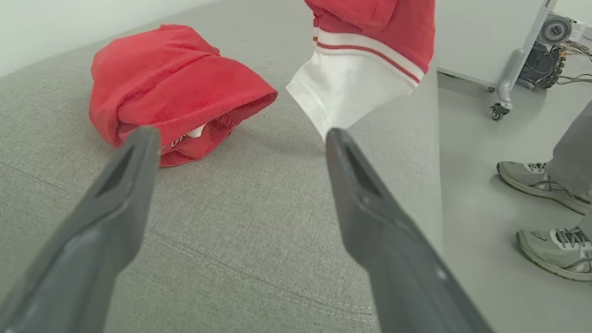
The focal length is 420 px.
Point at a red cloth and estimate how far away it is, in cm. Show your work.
Pixel: (171, 87)
Edges: (105, 141), (217, 51)
Apparent span = √((217 − 105)² + (141 − 51)²) = 144 px
True span ≈ 12.4 cm
Depth = focal length × true span ÷ apparent span = 420 × 12.4 ÷ 144 = 36.2 cm
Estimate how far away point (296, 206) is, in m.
0.365
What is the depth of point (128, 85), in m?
0.337
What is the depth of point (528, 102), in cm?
171.1
